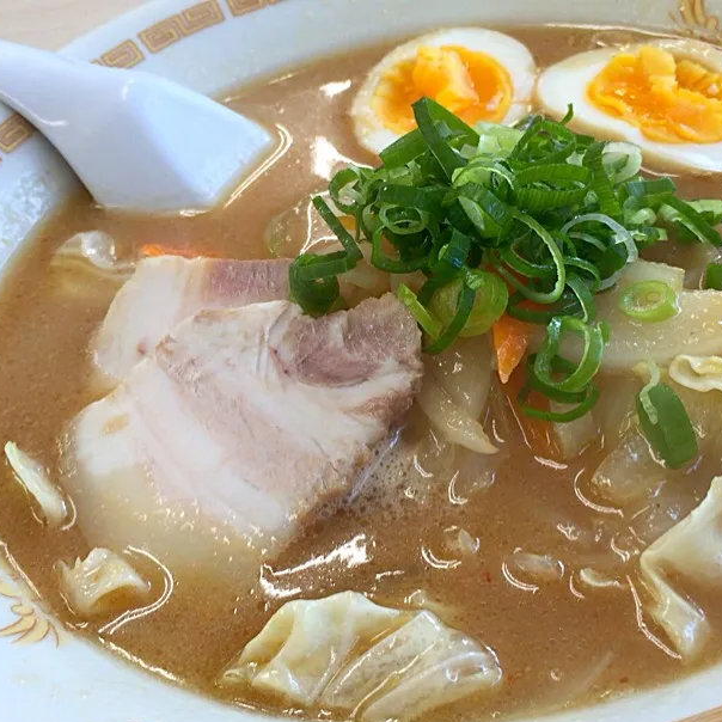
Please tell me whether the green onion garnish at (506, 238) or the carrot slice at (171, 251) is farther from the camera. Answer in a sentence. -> When the green onion garnish at (506, 238) and the carrot slice at (171, 251) are compared by camera distance, the farther is the carrot slice.
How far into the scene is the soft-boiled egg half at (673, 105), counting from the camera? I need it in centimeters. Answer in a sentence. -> Looking through the camera, the soft-boiled egg half at (673, 105) is about 26.6 centimeters away.
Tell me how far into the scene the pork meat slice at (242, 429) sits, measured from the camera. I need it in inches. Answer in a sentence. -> The pork meat slice at (242, 429) lies at roughly 8.3 inches from the camera.
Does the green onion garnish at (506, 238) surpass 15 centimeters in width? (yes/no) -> no
